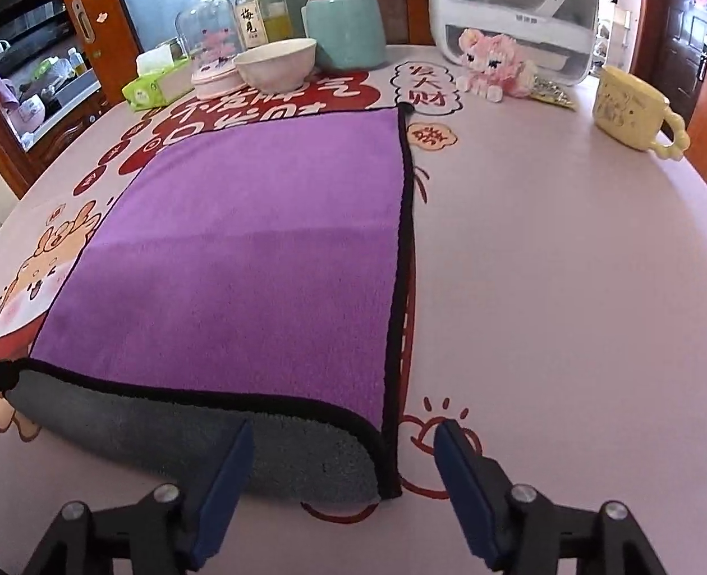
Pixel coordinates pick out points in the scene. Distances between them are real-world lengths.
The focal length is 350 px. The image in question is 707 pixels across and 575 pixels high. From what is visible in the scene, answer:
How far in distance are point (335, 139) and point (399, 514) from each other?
28.6 centimetres

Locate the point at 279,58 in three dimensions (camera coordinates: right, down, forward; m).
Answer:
(-0.086, -0.283, 0.345)

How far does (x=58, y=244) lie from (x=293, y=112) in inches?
12.15

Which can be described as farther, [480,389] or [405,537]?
[480,389]

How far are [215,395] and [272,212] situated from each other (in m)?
0.14

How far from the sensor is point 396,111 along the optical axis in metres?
0.31

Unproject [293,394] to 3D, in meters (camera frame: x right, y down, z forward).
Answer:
(-0.028, 0.050, 0.154)

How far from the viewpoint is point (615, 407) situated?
134mm

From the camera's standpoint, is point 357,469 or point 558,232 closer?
point 357,469

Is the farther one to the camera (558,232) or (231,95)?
(231,95)

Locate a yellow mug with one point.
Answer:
[628, 111]

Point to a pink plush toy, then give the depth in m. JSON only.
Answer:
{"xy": [494, 60], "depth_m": 0.313}

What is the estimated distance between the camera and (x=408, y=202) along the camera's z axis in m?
0.23

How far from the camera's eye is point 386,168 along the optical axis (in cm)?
25.5

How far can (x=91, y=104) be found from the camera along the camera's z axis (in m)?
1.15

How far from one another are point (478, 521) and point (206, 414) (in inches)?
4.81

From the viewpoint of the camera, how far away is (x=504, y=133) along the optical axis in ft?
0.97

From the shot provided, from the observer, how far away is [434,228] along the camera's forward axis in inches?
8.54

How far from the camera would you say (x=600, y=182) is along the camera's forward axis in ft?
0.81

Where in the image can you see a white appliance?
(511, 10)

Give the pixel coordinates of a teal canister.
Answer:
(344, 29)
